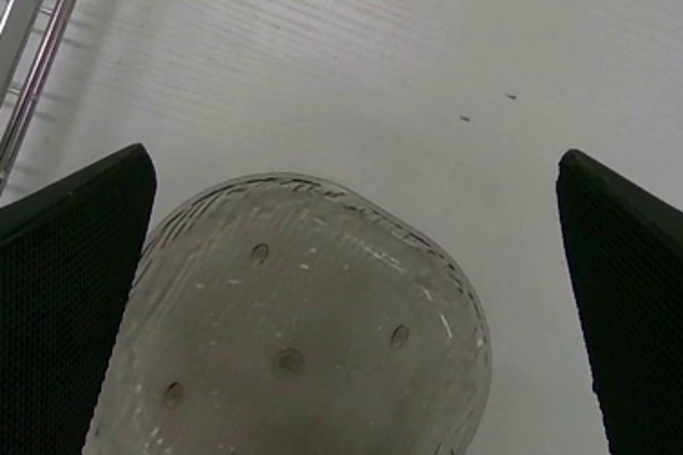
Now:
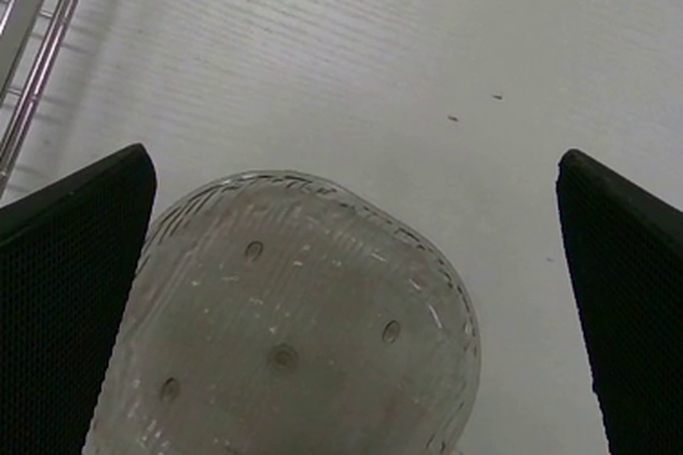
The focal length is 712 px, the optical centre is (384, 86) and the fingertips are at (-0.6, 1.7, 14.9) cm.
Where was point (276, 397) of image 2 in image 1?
[281, 402]
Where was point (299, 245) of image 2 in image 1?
[306, 248]
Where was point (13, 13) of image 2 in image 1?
[14, 9]
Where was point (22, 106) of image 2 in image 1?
[22, 104]
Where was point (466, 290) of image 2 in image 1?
[477, 296]
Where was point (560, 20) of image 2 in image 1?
[576, 17]
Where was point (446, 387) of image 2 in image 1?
[455, 394]
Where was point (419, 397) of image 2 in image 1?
[427, 403]
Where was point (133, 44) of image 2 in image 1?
[135, 39]
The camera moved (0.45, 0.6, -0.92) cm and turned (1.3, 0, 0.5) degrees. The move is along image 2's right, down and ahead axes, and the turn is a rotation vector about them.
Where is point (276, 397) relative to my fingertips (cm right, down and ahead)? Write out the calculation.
In image 1: (281, 402)
Lens distortion: small
Without the rotation = (281, 402) rotated by (-1.3, 0, -0.5) degrees = (283, 422)
Parallax in y = 422 - 397 = 25 px
Pixels from centre = 422 - 86 = 336 px
Depth = (focal length * move down - pixels from centre * move ahead) / parallax = (712 * 0.6 - 336 * (-0.92)) / 25 = (427.2 - (-309.12)) / 25 = 736.32 / 25 = 29.5 cm
Right of the camera = (x - centre x) * depth / focal length = (276 - 384) * 29.5 / 712 = -4.5 cm
Down from the camera = (y - centre y) * depth / focal length = (397 - 86) * 29.5 / 712 = 12.9 cm
From the fingertips = (right, down, depth) - fingertips = (-4.5, 12.9, 29.5) - (-0.6, 1.7, 14.9) = (-3.9, 11.2, 14.6) cm
Is that point where the fingertips would close? no
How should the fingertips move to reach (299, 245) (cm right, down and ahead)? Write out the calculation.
In image 1: (306, 248)
Lens distortion: small
Without the rotation = (306, 248) rotated by (-1.3, 0, -0.5) degrees = (307, 266)
Parallax in y = 266 - 245 = 21 px
Pixels from centre = 266 - 86 = 180 px
Depth = (focal length * move down - pixels from centre * move ahead) / parallax = (712 * 0.6 - 180 * (-0.92)) / 21 = (427.2 - (-165.6)) / 21 = 592.8 / 21 = 28.2 cm
Right of the camera = (x - centre x) * depth / focal length = (299 - 384) * 28.2 / 712 = -3.4 cm
Down from the camera = (y - centre y) * depth / focal length = (245 - 86) * 28.2 / 712 = 6.3 cm
From the fingertips = (right, down, depth) - fingertips = (-3.4, 6.3, 28.2) - (-0.6, 1.7, 14.9) = (-2.8, 4.6, 13.3) cm
Is that point where the fingertips would close? no
